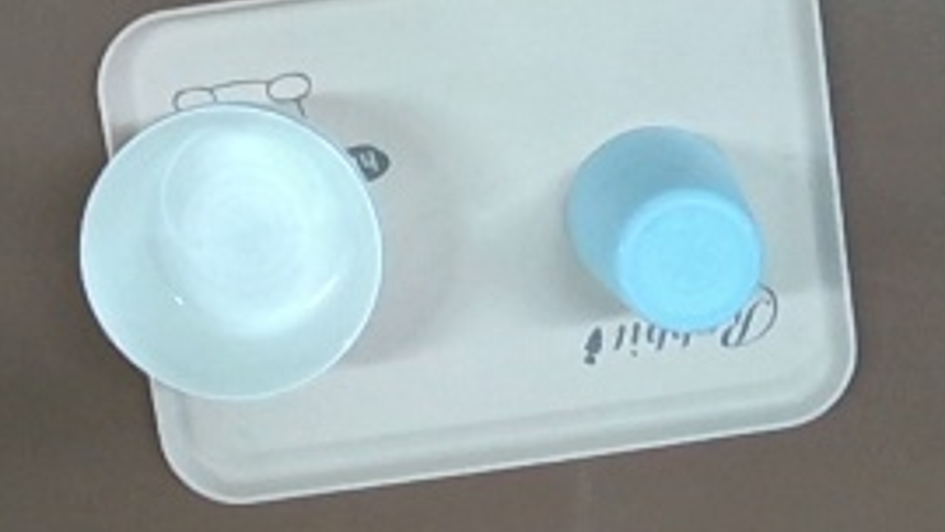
**Question:** If someone looks at a mirrored copy of this photo, which side, right or left, should they search for the white bowl at pixel (229, 239)?
**Answer:** Right

**Question:** Scanning this image left to right, as in English, would you reach the light blue cup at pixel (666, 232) before or after the centre?
**Answer:** After

